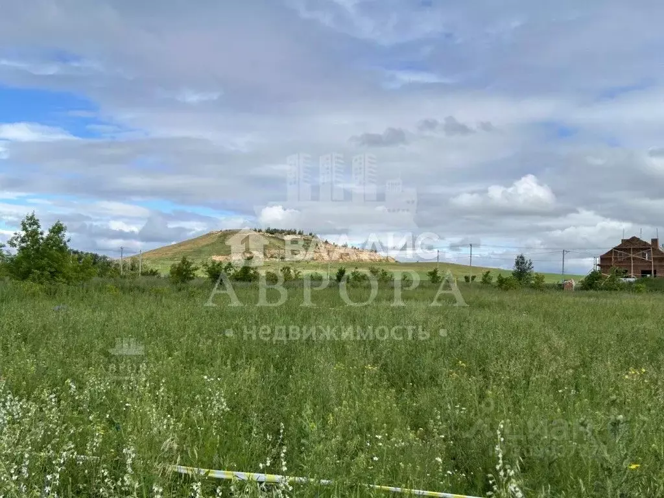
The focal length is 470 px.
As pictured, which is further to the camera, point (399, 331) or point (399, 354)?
point (399, 331)

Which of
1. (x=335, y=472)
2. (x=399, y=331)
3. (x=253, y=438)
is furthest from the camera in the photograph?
(x=399, y=331)

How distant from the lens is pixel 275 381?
530cm

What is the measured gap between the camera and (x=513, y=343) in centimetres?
662

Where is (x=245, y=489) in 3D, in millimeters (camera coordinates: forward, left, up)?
(2744, 507, -1411)

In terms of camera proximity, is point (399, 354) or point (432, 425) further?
point (399, 354)

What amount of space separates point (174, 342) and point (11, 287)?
29.6ft

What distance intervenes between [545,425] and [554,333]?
15.6 ft

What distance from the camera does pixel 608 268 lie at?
57125 mm

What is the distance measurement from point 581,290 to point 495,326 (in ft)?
81.0

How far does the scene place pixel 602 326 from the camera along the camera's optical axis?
923cm

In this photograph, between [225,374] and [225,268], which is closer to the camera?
[225,374]

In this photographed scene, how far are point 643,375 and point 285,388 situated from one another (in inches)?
166

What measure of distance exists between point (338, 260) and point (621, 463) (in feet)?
185

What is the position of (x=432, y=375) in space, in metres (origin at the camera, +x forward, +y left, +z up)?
(5.64, -1.21, -1.53)

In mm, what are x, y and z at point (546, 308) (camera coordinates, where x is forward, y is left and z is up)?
(13156, -6038, -1685)

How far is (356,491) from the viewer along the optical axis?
113 inches

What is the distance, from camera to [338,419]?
3.78 m

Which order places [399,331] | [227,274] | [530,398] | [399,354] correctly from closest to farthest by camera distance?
[530,398] → [399,354] → [399,331] → [227,274]

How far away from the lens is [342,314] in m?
10.1

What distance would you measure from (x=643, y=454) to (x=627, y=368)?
340 cm

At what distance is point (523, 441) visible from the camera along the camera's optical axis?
337cm

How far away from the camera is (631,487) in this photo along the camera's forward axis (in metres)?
2.55
